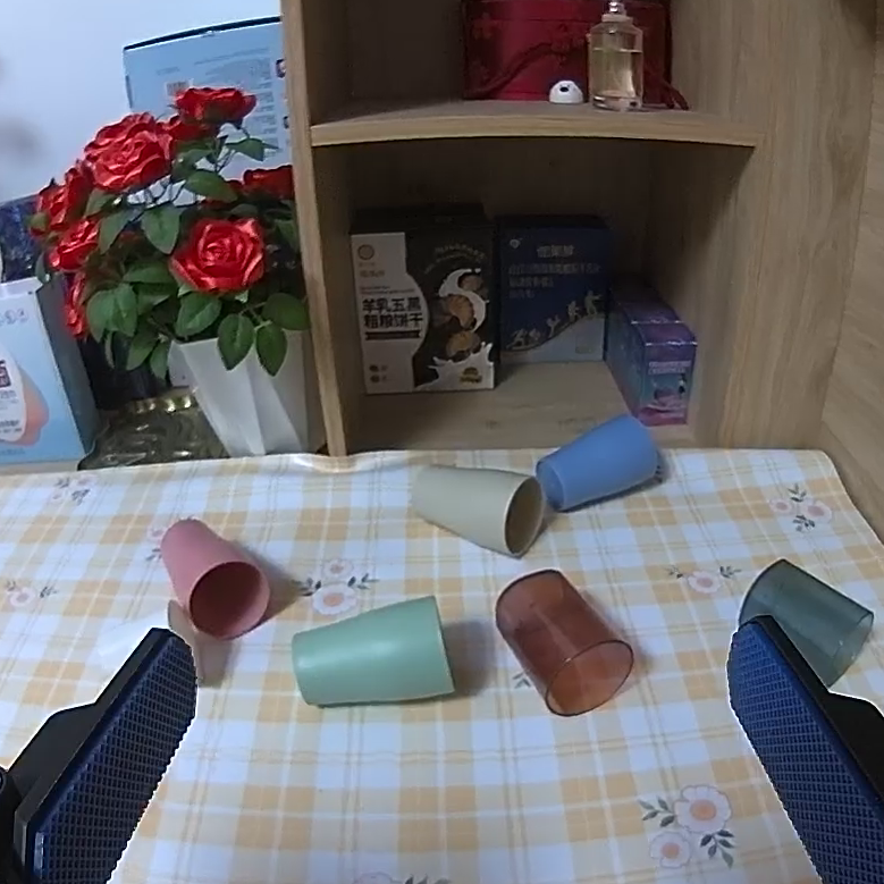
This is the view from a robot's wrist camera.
If the grey-green cup at (807, 617) were picked up and set down at the brown translucent cup at (564, 642), it would have traveled across the image to the left.
Carrying the green cup at (371, 651) to the blue cup at (598, 461) means a horizontal move to the right in the frame.
The way the green cup at (371, 651) must go, vertically in the frame, to land at the beige cup at (481, 507) is up.
Along the camera's depth axis, the brown translucent cup at (564, 642) relative to the blue cup at (598, 461) is closer.
The horizontal direction the grey-green cup at (807, 617) must move in the image to reach the beige cup at (481, 507) is left.
Vertical direction in the photo, the blue cup at (598, 461) to the brown translucent cup at (564, 642): down.
The vertical direction in the picture that takes the blue cup at (598, 461) to the grey-green cup at (807, 617) is down.
